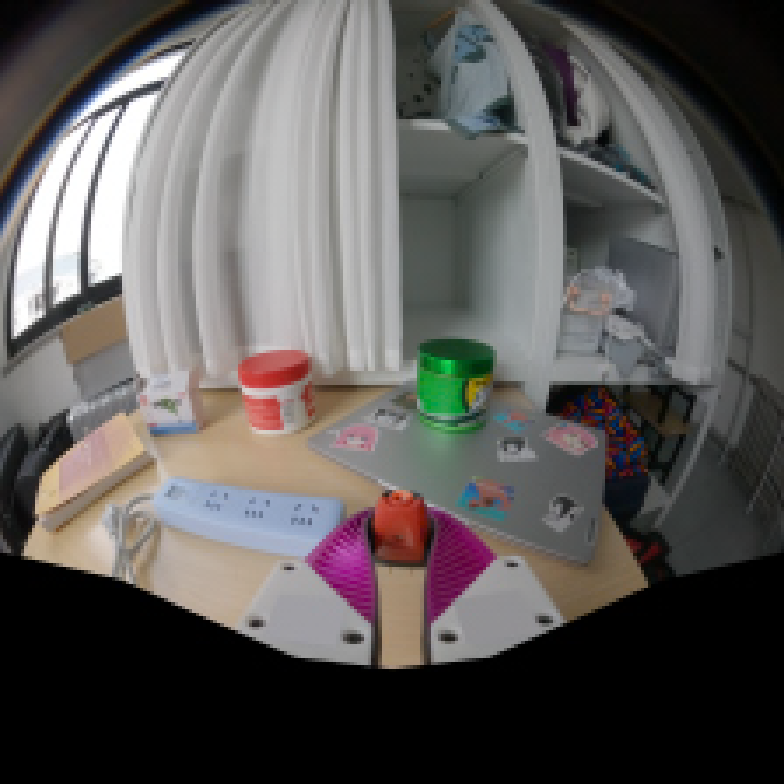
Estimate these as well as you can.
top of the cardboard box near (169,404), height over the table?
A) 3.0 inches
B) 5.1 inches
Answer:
A
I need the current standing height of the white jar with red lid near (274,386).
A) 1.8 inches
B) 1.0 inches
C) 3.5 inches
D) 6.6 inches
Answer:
C
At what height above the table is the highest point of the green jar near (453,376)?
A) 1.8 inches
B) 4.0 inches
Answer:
B
